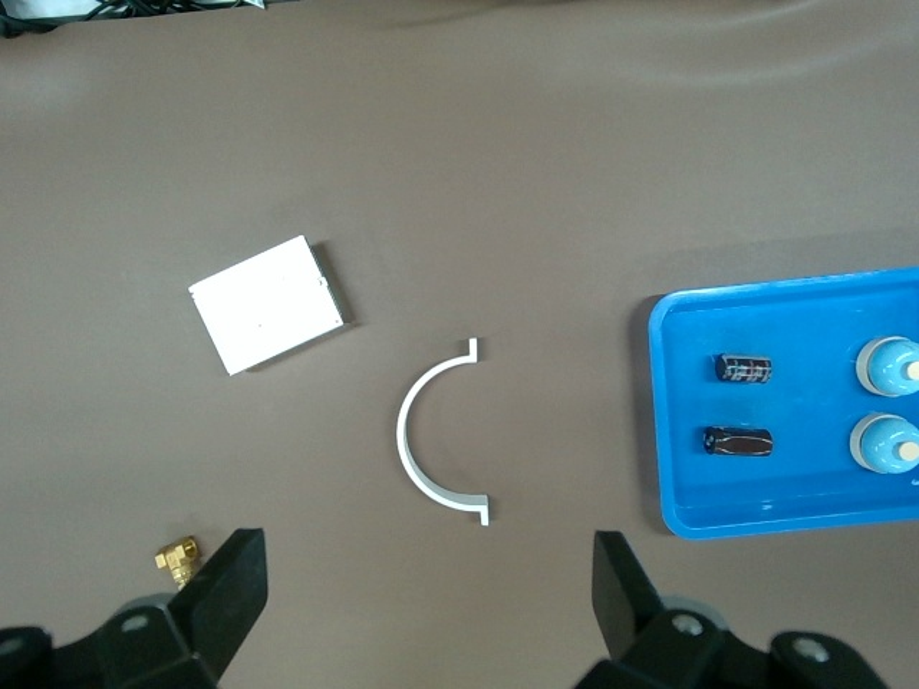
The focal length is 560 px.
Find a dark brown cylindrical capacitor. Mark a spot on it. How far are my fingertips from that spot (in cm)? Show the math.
Where the fingertips would meet: at (429, 560), depth ≈ 16.4 cm
Dark brown cylindrical capacitor: at (722, 441), depth ≈ 57.8 cm
Ahead = object depth - fingertip depth = 57.8 - 16.4 = 41.4 cm
Right of the fingertips ≈ 28.1 cm
Down from the fingertips ≈ 3.3 cm
Straight-line distance = √(ahead² + right² + down²) = √(41.4² + 28.1² + 3.3²) = 50.1 cm
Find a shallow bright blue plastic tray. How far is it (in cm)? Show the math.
Pixel: (812, 323)
Opposite edges: (781, 281), (800, 529)
Span in the image = √((800 - 781)² + (529 - 281)²) = 249 px
Real span ≈ 26.1 cm
Distance from the camera = focal length × real span / span in the image = 560 × 26.1 / 249 = 58.7 cm
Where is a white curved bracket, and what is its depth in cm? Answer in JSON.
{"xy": [470, 503], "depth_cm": 59.3}
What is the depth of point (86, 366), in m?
0.606
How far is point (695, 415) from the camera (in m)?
0.603
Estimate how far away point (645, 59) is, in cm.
57.9
